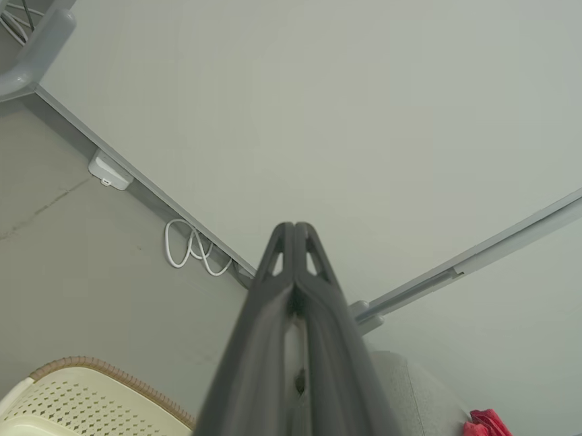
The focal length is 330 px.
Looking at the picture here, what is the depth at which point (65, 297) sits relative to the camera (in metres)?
0.563

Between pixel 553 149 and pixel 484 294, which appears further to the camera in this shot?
pixel 484 294

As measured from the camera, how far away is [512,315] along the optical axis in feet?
3.050

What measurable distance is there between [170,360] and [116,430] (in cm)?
20.0

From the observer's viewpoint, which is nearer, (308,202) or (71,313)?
(71,313)

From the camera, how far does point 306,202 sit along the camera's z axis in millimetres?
777

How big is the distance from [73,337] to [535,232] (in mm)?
993

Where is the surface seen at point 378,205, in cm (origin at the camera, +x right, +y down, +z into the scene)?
(20.7, -3.0, 76.9)

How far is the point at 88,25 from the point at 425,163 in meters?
0.722

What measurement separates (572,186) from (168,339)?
941mm

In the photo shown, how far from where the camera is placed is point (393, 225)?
79.6cm

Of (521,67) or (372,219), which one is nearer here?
(521,67)

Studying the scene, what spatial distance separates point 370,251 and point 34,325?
0.688 metres

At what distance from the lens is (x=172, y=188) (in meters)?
0.778

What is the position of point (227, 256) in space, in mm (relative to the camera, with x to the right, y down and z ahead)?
(-183, 112, 967)

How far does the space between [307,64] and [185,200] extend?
417 millimetres

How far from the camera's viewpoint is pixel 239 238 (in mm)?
845

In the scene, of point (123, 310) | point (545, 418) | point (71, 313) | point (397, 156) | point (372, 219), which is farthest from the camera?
point (545, 418)

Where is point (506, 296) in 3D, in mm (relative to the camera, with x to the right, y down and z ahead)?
(602, 219, 894)

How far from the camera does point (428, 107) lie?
645 millimetres

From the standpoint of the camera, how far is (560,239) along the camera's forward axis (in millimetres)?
784

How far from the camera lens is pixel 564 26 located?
0.548 meters

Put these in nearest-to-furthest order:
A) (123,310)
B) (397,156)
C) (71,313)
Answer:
(71,313) → (123,310) → (397,156)
